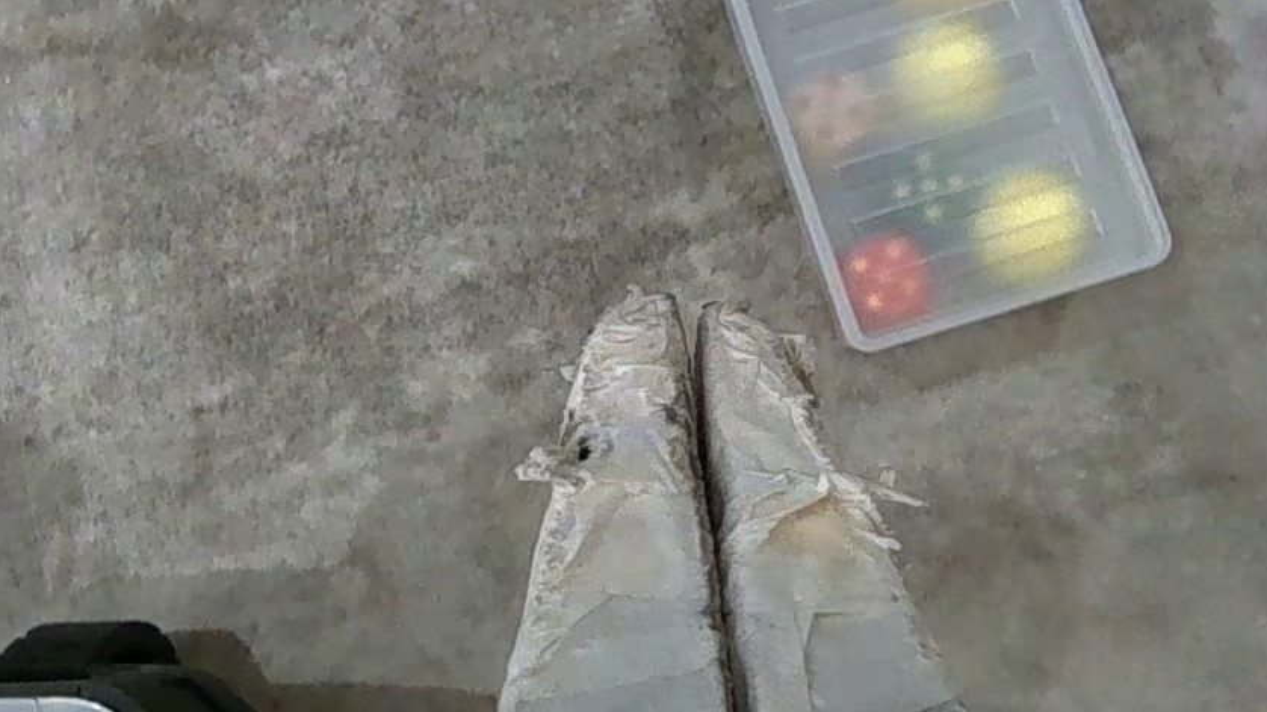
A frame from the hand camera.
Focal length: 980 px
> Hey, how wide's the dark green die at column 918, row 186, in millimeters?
about 49 millimeters
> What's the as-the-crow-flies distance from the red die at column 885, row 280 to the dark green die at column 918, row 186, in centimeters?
about 6.0 centimeters
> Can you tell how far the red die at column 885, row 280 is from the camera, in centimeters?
about 56.1 centimeters
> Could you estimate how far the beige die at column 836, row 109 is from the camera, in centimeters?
about 57.2 centimeters
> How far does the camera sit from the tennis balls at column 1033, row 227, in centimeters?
about 55.7 centimeters
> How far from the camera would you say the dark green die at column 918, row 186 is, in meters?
about 0.566 meters
